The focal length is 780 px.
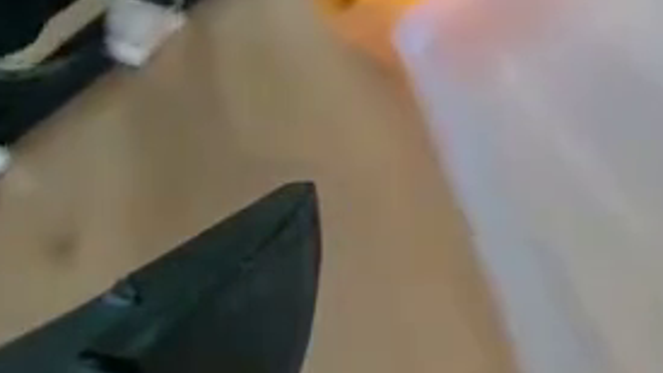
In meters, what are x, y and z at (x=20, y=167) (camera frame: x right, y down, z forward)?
(-0.277, -0.021, 0.773)

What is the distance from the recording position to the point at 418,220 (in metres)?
0.430

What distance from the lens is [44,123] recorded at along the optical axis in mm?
801

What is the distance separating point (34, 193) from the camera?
0.722 metres

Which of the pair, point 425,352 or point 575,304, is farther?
point 425,352

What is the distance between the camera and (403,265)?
41.8 centimetres

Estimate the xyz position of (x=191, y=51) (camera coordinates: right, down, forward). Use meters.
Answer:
(-0.119, -0.119, 0.708)

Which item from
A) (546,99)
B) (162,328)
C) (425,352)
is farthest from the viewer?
(546,99)

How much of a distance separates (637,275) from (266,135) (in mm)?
301

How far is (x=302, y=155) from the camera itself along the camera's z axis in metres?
0.526

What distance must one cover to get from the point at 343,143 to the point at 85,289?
0.215 meters

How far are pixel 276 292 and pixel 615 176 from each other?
305mm

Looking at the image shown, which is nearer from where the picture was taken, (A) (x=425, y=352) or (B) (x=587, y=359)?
(B) (x=587, y=359)

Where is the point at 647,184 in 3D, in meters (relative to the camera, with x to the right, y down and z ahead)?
(0.146, 0.000, 0.350)

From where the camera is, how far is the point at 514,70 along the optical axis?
0.446 m

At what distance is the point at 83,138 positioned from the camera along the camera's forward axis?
73.3 centimetres

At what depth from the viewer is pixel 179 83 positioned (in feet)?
2.258

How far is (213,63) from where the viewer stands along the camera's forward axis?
2.211ft

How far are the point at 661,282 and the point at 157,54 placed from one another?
544mm

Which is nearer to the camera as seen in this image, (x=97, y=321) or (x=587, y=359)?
(x=97, y=321)

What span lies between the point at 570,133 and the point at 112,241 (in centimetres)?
35.2

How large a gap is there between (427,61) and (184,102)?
29.3cm

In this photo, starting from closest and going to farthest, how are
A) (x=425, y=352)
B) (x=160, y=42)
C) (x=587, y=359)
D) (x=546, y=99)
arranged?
1. (x=587, y=359)
2. (x=425, y=352)
3. (x=546, y=99)
4. (x=160, y=42)
